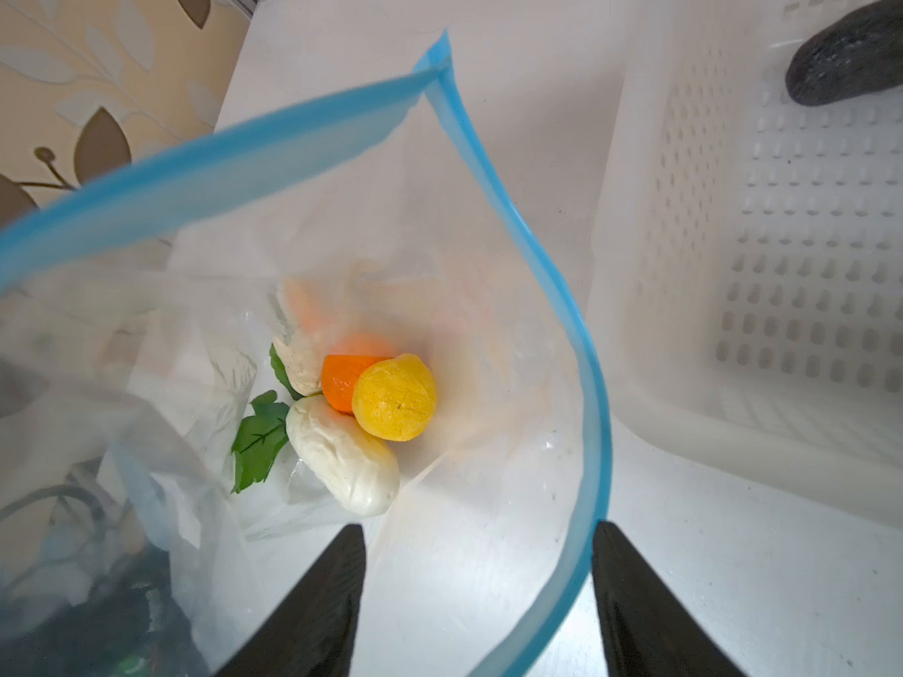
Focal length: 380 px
### Looking down the gripper's axis, how far ahead of the tips is the white perforated plastic basket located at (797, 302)? Answer in cm.
About 11.9 cm, forward only.

### Are my fingertips within 50 cm of the dark vegetable located at (899, 40)?
Yes

### From the wrist camera's point of view, how high or low is the white perforated plastic basket relative to the gripper's aim? Answer in cm.
Around 1.0 cm up, I think.

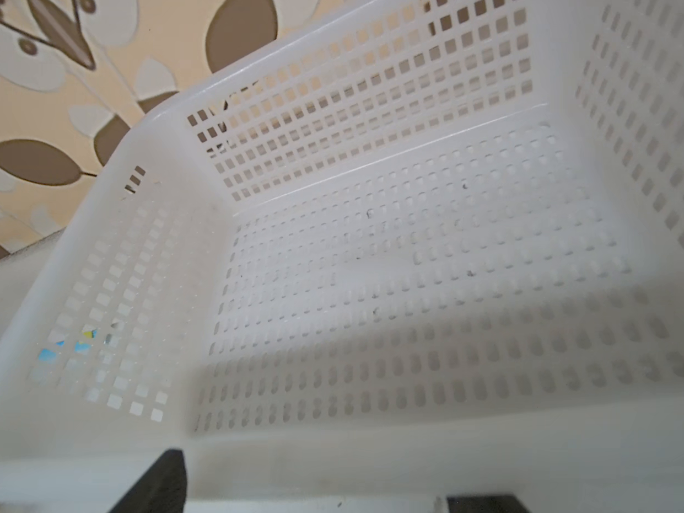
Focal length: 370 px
### Looking down the gripper's axis, how far ahead of the tips is the white perforated basket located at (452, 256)? Answer in cm.
About 13.9 cm, forward only.

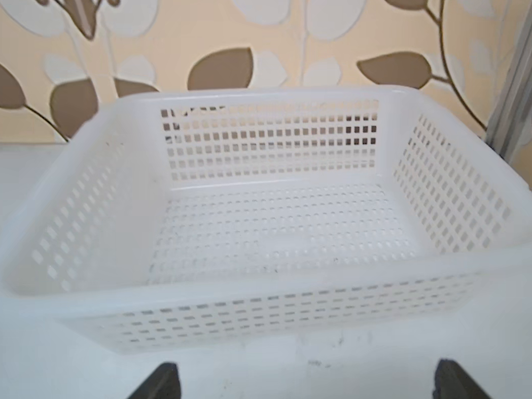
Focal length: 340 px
### Looking down the gripper's axis, how far ahead of the tips is the white perforated basket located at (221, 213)? Answer in cm.
About 26.6 cm, forward only.

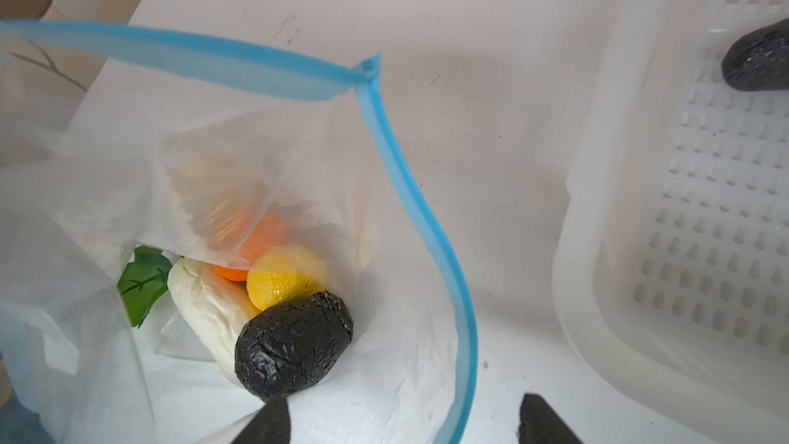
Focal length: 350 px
### Looking down the gripper's axis, how far ahead of the tips is the white basket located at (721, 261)? Answer in cm.
About 10.5 cm, forward only.

